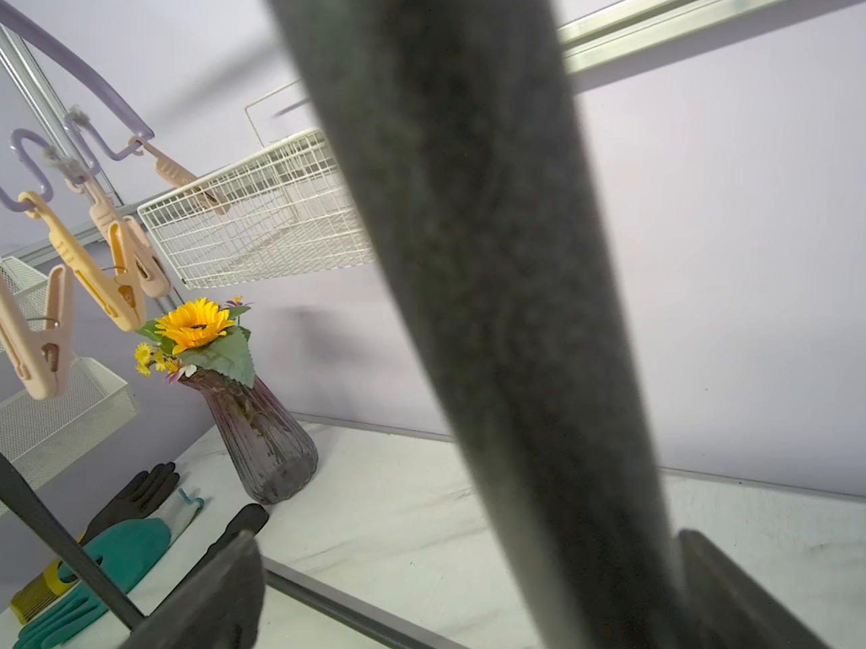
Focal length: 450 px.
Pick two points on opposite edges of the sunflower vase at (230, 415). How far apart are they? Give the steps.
True span: about 27.3 cm
Edges: (178, 309), (273, 503)
Span in pixels = sqrt((273 - 178)^2 + (503 - 309)^2) = 216 px
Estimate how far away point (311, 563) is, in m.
0.52
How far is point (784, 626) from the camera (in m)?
0.07
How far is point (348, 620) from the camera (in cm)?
43.6
